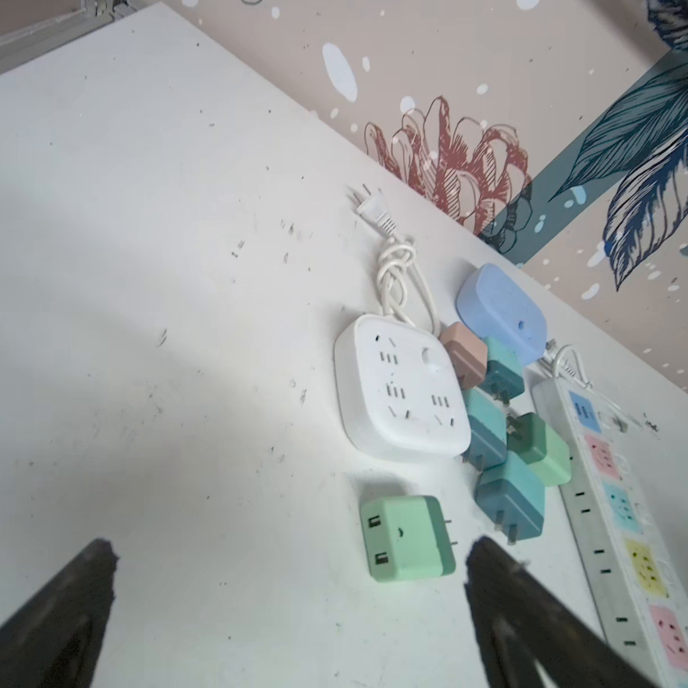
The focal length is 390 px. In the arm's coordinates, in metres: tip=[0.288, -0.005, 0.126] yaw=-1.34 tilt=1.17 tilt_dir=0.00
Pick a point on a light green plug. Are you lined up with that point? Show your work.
Light green plug: at (407, 543)
Where the gripper would land if lowered vertically: (166, 599)
Gap right in the picture ~ 0.122 m
Gap up in the picture ~ 0.027 m
Picture right, in the arm's axes = (cos(yaw), sin(yaw)) = (cos(-1.34), sin(-1.34)) = (0.229, -0.973)
Picture up, in the arm's axes = (-sin(yaw), cos(yaw)) = (0.973, 0.229)
Move = gap right * picture right + gap up * picture up = 0.122 * (0.229, -0.973) + 0.027 * (0.973, 0.229) = (0.054, -0.113) m
Target = tip + move = (0.288, -0.005) + (0.054, -0.113) = (0.342, -0.118) m
Distance to move = sqrt(0.054**2 + (-0.113)**2) = 0.125 m
Lined up (within 0.02 m)? 0.125 >= 0.02, so no
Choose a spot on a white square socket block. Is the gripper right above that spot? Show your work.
White square socket block: at (400, 397)
Where the gripper would land if lowered vertically: (166, 599)
Gap right in the picture ~ 0.130 m
Gap up in the picture ~ 0.110 m
Picture right, in the arm's axes = (cos(yaw), sin(yaw)) = (cos(-1.34), sin(-1.34)) = (0.229, -0.973)
Picture up, in the arm's axes = (-sin(yaw), cos(yaw)) = (0.973, 0.229)
Move = gap right * picture right + gap up * picture up = 0.130 * (0.229, -0.973) + 0.110 * (0.973, 0.229) = (0.137, -0.101) m
Target = tip + move = (0.288, -0.005) + (0.137, -0.101) = (0.425, -0.106) m
Distance to move = sqrt(0.137**2 + (-0.101)**2) = 0.170 m
Lined up (within 0.02 m)? 0.170 >= 0.02, so no
